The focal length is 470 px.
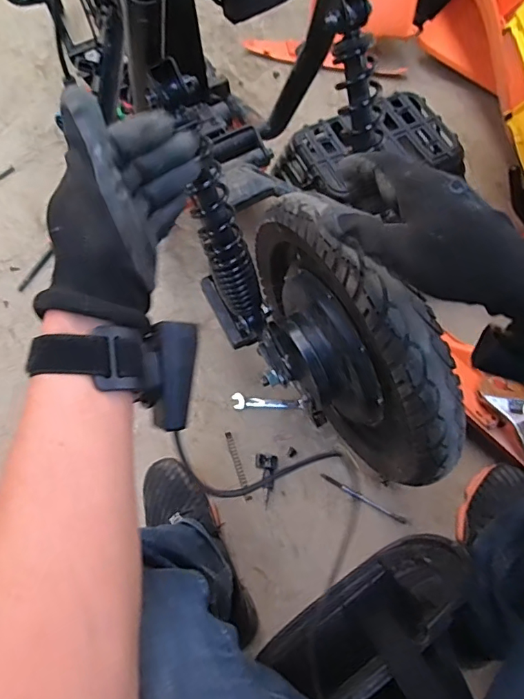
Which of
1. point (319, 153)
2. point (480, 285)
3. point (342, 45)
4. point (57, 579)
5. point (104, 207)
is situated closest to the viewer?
point (57, 579)

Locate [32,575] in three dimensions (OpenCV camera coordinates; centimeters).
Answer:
(-9.7, 9.4, 19.5)

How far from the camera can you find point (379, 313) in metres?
0.428

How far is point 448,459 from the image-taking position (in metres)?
0.483

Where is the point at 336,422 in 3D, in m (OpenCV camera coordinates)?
(0.112, 0.110, 0.726)

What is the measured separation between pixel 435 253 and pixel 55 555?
27.4cm

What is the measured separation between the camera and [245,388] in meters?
0.797

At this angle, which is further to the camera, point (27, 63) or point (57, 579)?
point (27, 63)

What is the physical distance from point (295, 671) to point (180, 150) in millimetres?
630

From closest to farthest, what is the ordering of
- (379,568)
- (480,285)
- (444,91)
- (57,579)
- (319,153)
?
(57,579), (480,285), (379,568), (319,153), (444,91)

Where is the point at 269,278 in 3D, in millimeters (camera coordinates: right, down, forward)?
(11, -106, 696)

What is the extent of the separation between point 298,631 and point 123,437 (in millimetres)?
534

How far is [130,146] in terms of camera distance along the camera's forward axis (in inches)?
12.17

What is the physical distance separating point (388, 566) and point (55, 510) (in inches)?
22.09

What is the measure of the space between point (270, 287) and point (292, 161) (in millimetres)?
295

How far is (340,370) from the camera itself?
55.5 cm

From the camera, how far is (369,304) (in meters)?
0.432

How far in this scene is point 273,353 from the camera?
1.943 feet

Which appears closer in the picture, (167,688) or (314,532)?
(167,688)

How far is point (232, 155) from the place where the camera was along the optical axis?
0.687 meters

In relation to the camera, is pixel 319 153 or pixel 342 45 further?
pixel 319 153

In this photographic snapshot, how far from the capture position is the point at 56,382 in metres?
0.235

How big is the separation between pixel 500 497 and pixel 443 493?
81 mm
